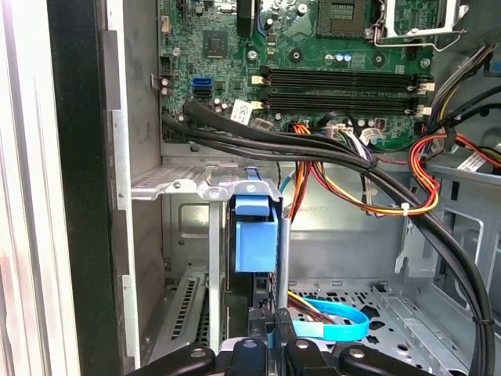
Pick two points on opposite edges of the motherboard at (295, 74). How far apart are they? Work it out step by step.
Actual size ≈ 24.1 cm
Endpoints: (159, 74), (429, 74)
Size in pixels = 429 − 159 = 270 px
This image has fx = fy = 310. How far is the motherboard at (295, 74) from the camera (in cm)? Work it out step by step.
Depth = focal length × actual size ÷ size in pixels = 310 × 24.1 ÷ 270 = 27.7 cm
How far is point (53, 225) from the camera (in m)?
0.134
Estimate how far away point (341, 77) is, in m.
0.272
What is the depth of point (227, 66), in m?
0.271
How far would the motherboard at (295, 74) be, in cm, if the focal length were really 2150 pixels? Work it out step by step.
Depth = focal length × actual size ÷ size in pixels = 2150 × 24.1 ÷ 270 = 191.9 cm
